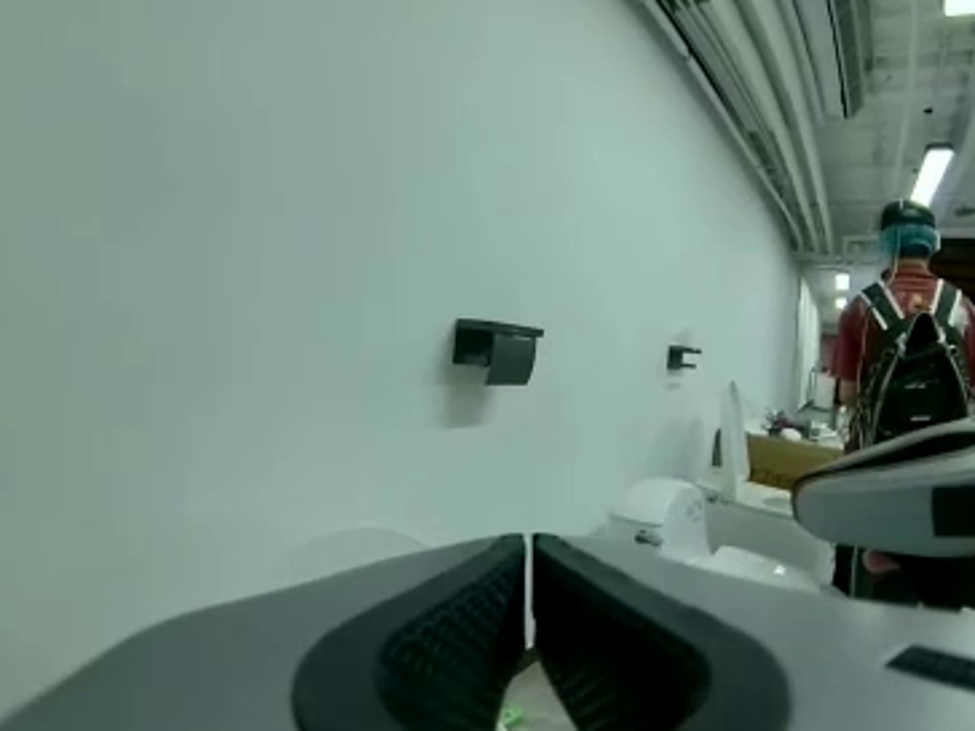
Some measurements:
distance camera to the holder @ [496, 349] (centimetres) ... 79.7
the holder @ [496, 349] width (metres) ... 0.128
